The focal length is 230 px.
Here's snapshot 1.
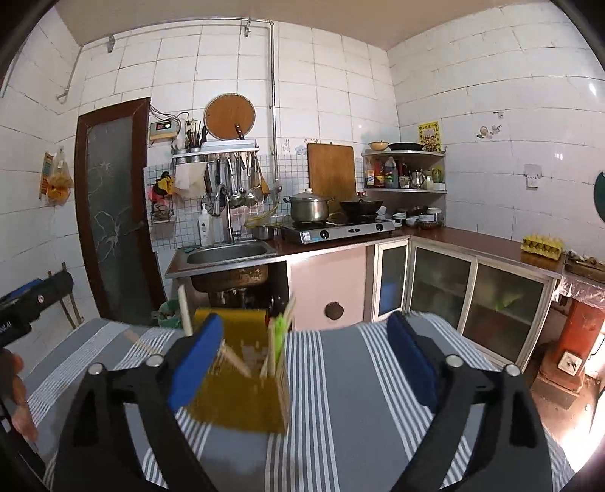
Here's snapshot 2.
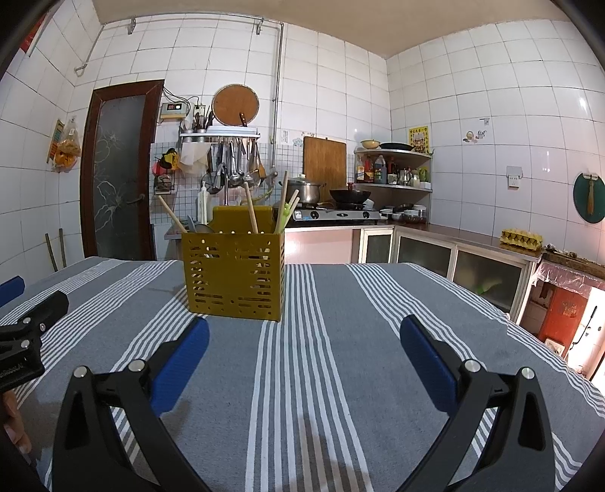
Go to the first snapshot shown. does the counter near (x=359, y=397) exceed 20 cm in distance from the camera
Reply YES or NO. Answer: YES
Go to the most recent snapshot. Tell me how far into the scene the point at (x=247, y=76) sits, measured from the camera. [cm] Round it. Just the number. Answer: 146
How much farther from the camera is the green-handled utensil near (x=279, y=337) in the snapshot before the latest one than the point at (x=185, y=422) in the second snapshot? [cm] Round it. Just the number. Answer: 14
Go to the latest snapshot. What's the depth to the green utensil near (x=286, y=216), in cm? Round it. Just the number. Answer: 36
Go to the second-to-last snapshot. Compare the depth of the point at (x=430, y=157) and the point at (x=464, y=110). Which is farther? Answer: point at (x=430, y=157)
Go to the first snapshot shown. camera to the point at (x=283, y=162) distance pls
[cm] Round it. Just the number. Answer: 163
